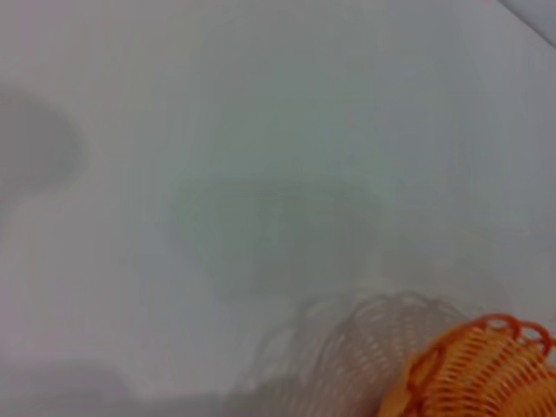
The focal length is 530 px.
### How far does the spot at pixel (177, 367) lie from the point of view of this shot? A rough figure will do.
180 mm

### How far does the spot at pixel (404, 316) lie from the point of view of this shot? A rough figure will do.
268 mm

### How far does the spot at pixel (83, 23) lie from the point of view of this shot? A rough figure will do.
184 mm

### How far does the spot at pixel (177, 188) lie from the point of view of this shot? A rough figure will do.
195 mm

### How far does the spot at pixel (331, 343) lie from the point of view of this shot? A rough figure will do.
231 mm

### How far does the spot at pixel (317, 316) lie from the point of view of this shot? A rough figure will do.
229 mm

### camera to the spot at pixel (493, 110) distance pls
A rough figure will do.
382 mm

